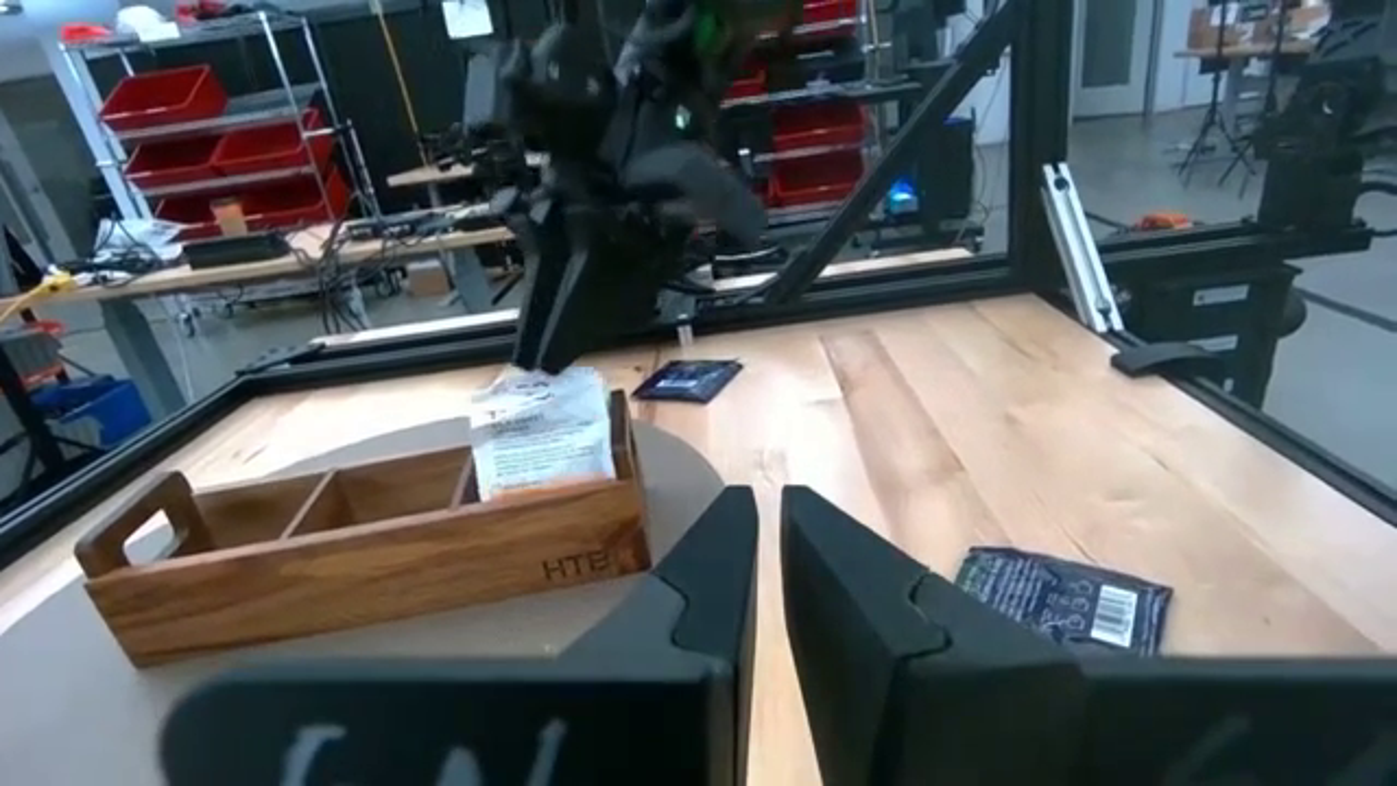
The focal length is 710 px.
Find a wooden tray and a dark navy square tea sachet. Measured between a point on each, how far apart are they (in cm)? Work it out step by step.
Wooden tray: pixel (365, 544), depth ~ 31.1 cm
Dark navy square tea sachet: pixel (1099, 610), depth ~ 26.4 cm
Gap in the image plane ~ 29.8 cm
Depth gap = 31.1 - 26.4 = 4.7 cm
Distance = sqrt(gap in the image plane**2 + depth gap**2) = sqrt(29.8**2 + 4.7**2) = 30.2 cm
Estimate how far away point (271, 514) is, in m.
0.367
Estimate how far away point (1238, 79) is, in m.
3.729
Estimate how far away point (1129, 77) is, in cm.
414.6
